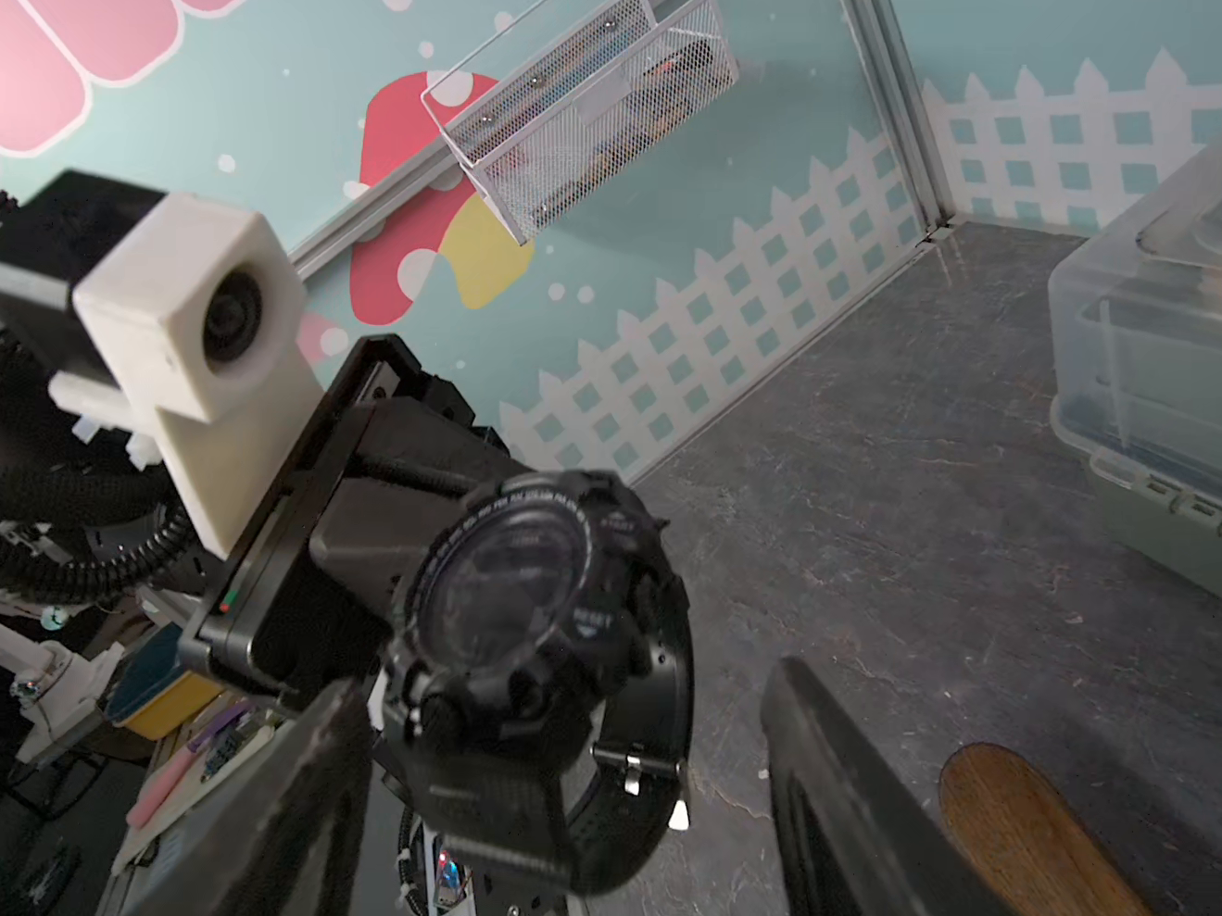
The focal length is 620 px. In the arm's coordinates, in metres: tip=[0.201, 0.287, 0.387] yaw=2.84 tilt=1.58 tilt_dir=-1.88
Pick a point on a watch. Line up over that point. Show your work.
Watch: at (525, 596)
Where the gripper would land: (560, 730)
Error right in the picture ≈ -0.002 m
Error up in the picture ≈ 0.020 m
Picture right, in the arm's axes = (cos(yaw), sin(yaw)) = (cos(2.84), sin(2.84)) = (-0.955, 0.297)
Picture up, in the arm's axes = (-sin(yaw), cos(yaw)) = (-0.297, -0.955)
Move = error right · picture right + error up · picture up = -0.002 · (-0.955, 0.297) + 0.020 · (-0.297, -0.955) = (-0.004, -0.020) m
Target = tip + move = (0.201, 0.287) + (-0.004, -0.020) = (0.197, 0.267) m
Distance to move = √((-0.004)² + (-0.020)²) = 0.02040 m
Lined up before moving (within 0.02 m)? 0.02040 ≥ 0.02, so no
